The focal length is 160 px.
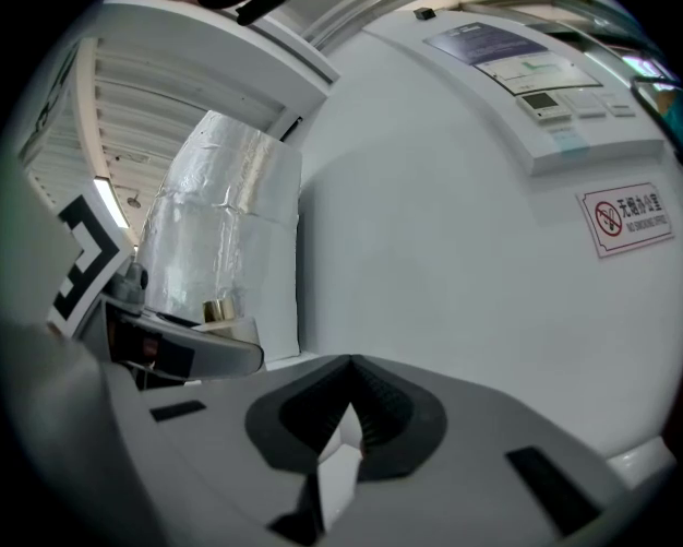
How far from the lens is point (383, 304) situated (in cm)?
33.1

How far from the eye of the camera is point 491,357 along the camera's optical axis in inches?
7.28

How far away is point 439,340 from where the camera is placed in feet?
0.81

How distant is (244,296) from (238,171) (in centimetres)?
31.6

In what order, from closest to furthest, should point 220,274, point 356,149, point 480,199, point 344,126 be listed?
point 480,199 < point 220,274 < point 356,149 < point 344,126

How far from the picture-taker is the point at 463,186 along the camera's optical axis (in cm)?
25.0

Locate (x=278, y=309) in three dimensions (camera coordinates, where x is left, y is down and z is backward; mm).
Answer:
(148, 84, -371)

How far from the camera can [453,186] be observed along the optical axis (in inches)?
10.36

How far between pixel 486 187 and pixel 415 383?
1.144ft

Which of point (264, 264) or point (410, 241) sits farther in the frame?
point (264, 264)

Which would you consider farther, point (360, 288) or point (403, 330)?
point (360, 288)

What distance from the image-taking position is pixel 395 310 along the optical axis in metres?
0.31

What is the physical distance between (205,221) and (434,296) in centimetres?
47.5

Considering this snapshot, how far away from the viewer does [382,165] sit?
1.271ft

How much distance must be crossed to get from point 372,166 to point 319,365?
1.598ft

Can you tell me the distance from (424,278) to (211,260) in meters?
0.42

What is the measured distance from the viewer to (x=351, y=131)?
1.656 ft

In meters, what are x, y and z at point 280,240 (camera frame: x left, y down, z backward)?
(0.158, -0.085, -0.413)

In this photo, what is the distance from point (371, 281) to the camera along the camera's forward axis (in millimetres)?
359

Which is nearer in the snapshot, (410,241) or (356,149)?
(410,241)

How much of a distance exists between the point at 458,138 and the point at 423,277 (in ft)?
1.08

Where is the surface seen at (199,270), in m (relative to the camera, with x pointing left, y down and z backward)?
(0.275, -0.007, -0.264)

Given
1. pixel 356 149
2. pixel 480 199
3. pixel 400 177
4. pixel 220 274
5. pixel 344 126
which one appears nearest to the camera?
pixel 480 199
